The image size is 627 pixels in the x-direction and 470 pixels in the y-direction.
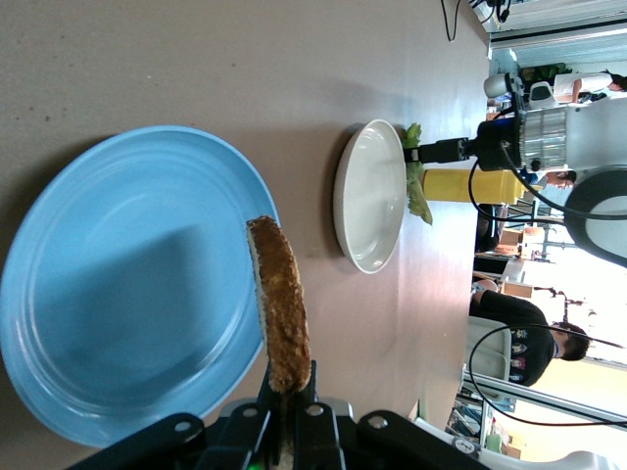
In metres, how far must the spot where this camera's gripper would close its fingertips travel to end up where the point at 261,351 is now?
0.21

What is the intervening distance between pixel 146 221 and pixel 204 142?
0.07 meters

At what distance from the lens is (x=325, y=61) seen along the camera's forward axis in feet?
1.36

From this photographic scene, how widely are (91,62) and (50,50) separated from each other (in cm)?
2.0

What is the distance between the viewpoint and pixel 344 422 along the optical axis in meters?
0.12

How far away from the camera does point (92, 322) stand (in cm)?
22.0

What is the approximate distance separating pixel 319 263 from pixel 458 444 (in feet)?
2.12

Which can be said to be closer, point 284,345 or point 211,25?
point 284,345

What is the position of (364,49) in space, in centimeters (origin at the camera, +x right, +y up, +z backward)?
(6.3, 24.6, -48.9)

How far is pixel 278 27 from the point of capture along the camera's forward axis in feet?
1.12

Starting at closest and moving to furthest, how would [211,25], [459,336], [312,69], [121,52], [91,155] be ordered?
[91,155]
[121,52]
[211,25]
[312,69]
[459,336]

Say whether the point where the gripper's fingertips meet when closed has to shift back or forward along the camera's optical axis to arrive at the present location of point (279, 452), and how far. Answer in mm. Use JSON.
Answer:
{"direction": "back", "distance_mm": 42}

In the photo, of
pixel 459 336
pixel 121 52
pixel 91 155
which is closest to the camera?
pixel 91 155

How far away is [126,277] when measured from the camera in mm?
237

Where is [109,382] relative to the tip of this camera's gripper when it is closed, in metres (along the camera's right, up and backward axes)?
(-0.117, -0.026, -0.067)

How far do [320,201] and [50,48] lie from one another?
285 millimetres

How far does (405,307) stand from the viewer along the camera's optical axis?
0.75 metres

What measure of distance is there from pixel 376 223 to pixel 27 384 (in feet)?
1.49

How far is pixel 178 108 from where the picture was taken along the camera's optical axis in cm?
26.0

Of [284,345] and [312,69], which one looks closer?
[284,345]

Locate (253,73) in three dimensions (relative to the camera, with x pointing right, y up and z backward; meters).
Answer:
(-0.053, 0.140, -0.319)

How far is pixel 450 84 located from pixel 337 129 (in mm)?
554

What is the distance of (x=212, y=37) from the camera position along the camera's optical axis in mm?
278

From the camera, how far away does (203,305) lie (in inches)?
11.59

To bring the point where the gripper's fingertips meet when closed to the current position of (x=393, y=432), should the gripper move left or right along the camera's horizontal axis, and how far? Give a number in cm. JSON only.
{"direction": "right", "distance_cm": 3.2}

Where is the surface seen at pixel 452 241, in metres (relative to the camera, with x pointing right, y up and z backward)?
(0.384, -0.006, -1.074)

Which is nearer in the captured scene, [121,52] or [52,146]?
[52,146]
